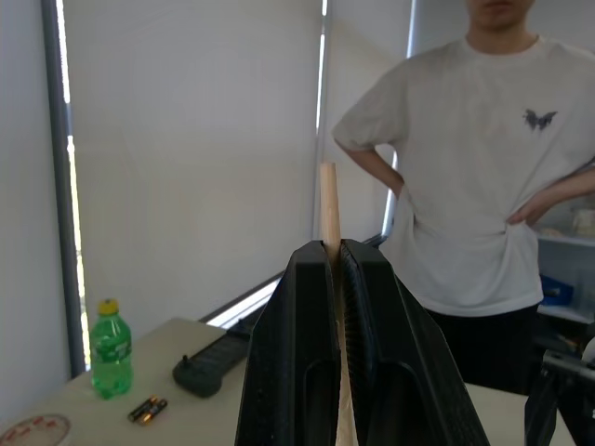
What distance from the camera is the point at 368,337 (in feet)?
0.21

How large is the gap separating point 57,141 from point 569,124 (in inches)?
43.15

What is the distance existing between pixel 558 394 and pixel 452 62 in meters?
0.80

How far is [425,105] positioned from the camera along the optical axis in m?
0.87

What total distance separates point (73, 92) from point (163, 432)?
71.9 cm

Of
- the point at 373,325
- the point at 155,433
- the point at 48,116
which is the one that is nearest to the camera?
the point at 373,325

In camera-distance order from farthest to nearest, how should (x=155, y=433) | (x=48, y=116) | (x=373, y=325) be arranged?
1. (x=48, y=116)
2. (x=155, y=433)
3. (x=373, y=325)

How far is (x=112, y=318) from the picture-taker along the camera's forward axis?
58.5cm

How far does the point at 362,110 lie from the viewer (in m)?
0.96

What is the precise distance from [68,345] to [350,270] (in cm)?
102.0

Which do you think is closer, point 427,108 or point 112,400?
point 112,400

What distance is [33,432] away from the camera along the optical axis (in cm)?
50.1

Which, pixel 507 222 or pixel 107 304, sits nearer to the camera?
pixel 107 304

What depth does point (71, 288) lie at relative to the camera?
0.86 m

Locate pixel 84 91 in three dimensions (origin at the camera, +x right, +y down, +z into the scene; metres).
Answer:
(-0.481, -0.306, 0.823)

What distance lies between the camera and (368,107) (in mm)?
950

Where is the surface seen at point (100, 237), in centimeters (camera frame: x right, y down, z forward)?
(-49.9, 2.9, 93.2)

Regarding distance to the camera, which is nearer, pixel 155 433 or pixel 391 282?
pixel 391 282

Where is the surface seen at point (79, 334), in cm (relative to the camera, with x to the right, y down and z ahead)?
(-53.5, 26.9, 89.7)

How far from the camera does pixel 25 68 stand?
0.70m

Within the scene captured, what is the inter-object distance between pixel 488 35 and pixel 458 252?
1.607ft

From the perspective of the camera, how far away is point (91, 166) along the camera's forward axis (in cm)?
87.3

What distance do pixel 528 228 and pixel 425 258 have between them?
24.2 centimetres
